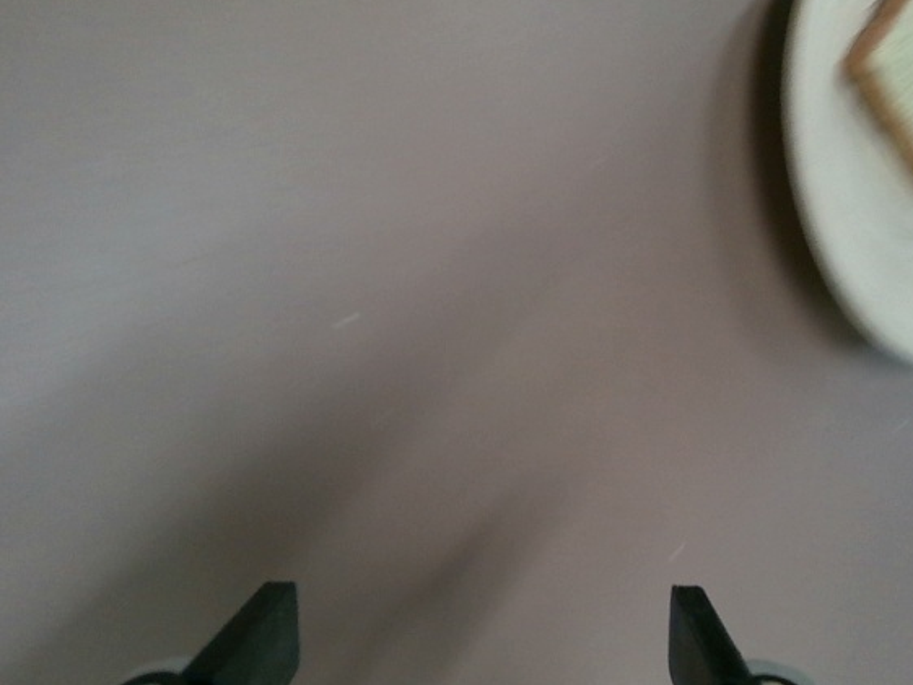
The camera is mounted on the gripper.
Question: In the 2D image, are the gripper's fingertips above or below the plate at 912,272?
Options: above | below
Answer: below

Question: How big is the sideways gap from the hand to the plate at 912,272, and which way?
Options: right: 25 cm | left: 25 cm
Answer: right: 25 cm

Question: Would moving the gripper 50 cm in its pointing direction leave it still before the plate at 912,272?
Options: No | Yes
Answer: No

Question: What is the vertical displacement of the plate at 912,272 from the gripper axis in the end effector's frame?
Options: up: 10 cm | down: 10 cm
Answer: up: 10 cm

